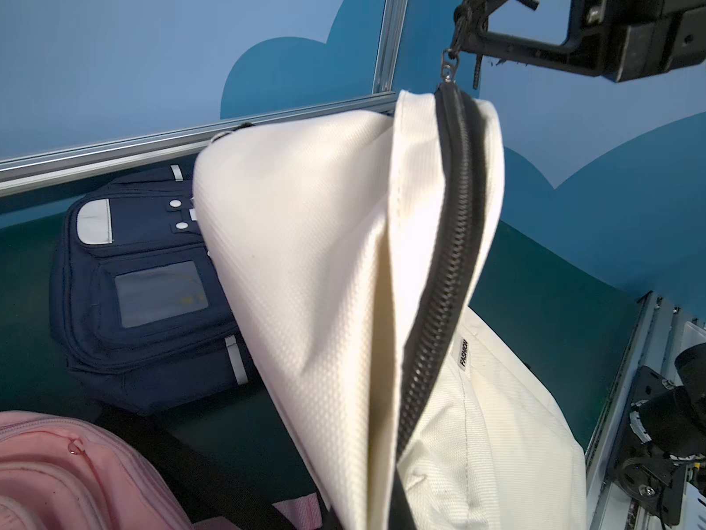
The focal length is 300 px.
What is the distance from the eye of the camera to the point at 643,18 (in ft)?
0.422

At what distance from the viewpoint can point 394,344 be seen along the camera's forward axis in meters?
0.079

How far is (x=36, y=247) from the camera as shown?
0.405 meters

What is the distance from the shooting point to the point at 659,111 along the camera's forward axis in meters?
0.426

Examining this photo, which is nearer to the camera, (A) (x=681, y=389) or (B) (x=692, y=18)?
(B) (x=692, y=18)

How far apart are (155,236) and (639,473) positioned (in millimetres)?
601

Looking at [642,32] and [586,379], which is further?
[586,379]

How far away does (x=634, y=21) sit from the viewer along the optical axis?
0.430 ft

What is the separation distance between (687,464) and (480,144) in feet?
1.489

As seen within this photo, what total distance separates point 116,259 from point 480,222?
0.383 m

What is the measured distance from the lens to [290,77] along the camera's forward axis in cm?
61.1

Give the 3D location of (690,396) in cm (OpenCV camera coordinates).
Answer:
(34.4, 12.5, 27.5)

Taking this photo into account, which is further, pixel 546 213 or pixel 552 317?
pixel 546 213

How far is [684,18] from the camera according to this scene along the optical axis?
12.1cm

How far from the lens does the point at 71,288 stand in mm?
311

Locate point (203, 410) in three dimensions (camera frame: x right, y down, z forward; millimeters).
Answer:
(-147, 135, 299)

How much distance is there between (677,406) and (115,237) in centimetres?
64.6

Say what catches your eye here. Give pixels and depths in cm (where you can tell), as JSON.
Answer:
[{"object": "metal slider", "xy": [448, 68]}, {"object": "black zipper", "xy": [448, 275], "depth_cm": 8.3}]
